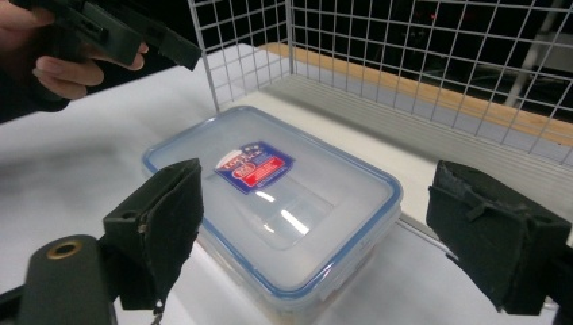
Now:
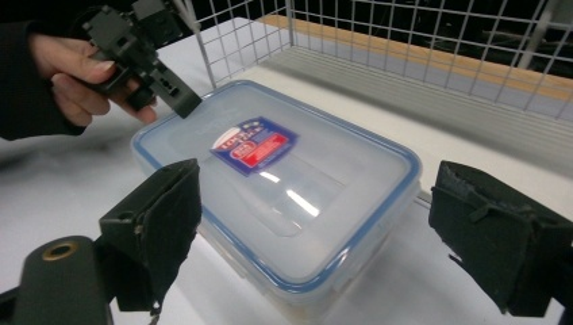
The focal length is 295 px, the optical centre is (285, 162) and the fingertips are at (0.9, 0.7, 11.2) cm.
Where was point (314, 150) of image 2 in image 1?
[307, 174]
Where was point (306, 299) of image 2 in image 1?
[295, 306]
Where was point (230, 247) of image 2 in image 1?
[229, 257]
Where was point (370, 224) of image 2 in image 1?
[355, 241]
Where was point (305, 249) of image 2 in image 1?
[295, 261]
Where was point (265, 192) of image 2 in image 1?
[262, 210]
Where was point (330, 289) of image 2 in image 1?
[317, 296]
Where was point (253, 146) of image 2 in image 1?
[253, 168]
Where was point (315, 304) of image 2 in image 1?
[303, 312]
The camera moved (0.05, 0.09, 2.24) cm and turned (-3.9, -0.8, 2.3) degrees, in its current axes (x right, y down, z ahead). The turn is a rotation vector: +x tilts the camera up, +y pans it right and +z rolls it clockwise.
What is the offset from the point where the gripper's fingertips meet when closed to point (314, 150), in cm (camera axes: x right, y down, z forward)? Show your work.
Same point in image 1: (307, 174)
Lens distortion: small
Corrected for the turn = (307, 174) rotated by (3.9, 0.8, -2.3) degrees = (311, 153)
Parallax in x = 311 - 314 = -3 px, too small to triangulate
Estimated depth ≈ 19.7 cm
Right of the camera = (x - centre x) · depth / focal length = (314 - 285) · 19.7 / 295 = 1.9 cm
Down from the camera = (y - centre y) · depth / focal length = (150 - 162) · 19.7 / 295 = -0.8 cm
From the fingertips = (right, down, depth) - fingertips = (1.9, -0.8, 19.7) - (0.9, 0.7, 11.2) = (1.0, -1.5, 8.5) cm
Between the fingers? no
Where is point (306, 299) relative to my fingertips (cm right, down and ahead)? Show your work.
Same point in image 1: (295, 306)
Lens distortion: small
Corrected for the turn = (295, 306) rotated by (3.9, 0.8, -2.3) degrees = (304, 281)
Parallax in y = 281 - 299 = -18 px
Pixels from centre = 281 - 162 = 119 px
Depth = (focal length · move down - pixels from centre · move ahead) / parallax = (295 · 0.09 - 119 · 2.24) / (-18) = (26.55 - 266.56) / (-18) = -240.01 / (-18) = 13.3 cm
Right of the camera = (x - centre x) · depth / focal length = (306 - 285) · 13.3 / 295 = 0.9 cm
Down from the camera = (y - centre y) · depth / focal length = (299 - 162) · 13.3 / 295 = 6.2 cm
From the fingertips = (right, down, depth) - fingertips = (0.9, 6.2, 13.3) - (0.9, 0.7, 11.2) = (0.0, 5.5, 2.1) cm
Between the fingers? no
